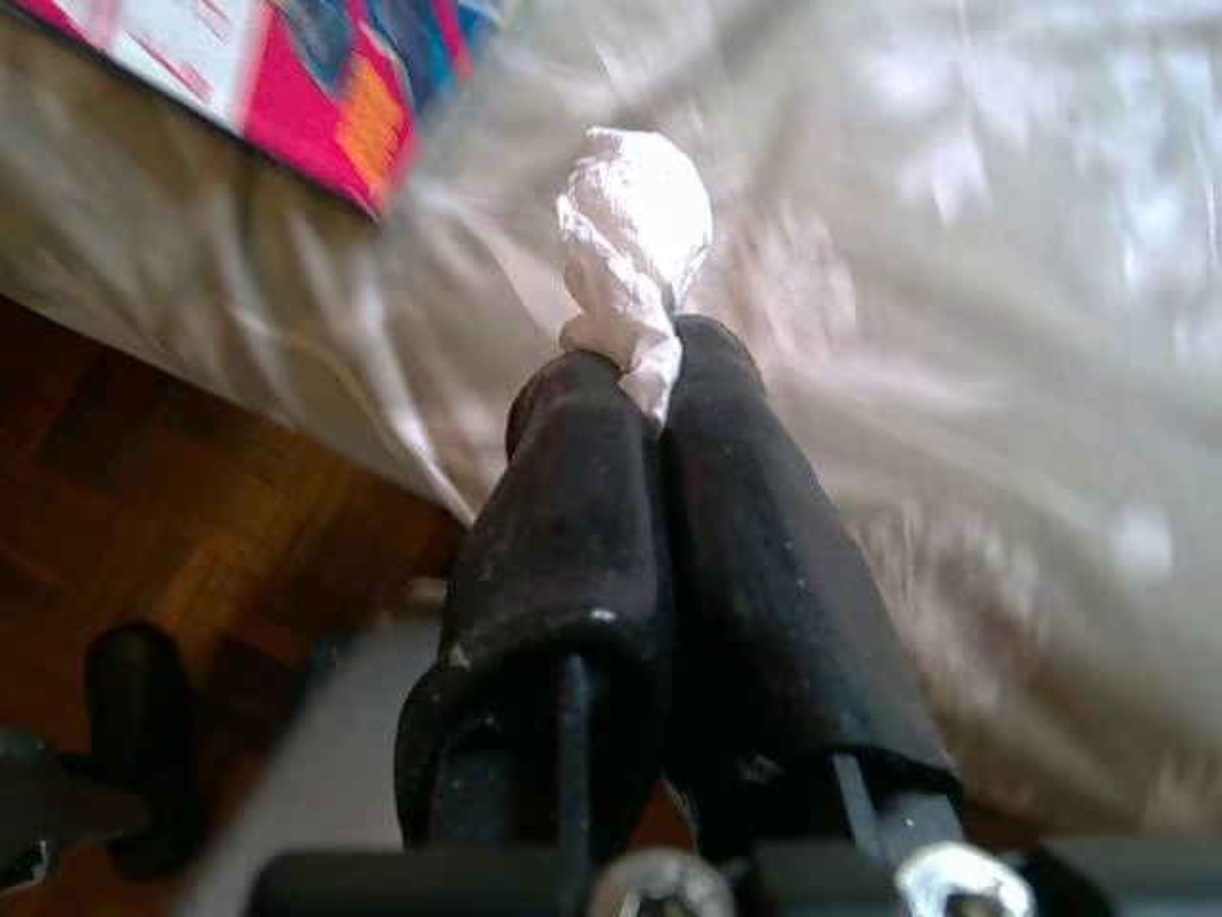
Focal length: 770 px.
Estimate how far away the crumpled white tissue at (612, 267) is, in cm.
9.2
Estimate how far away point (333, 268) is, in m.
0.26
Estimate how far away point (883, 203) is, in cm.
25.9
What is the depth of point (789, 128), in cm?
25.8
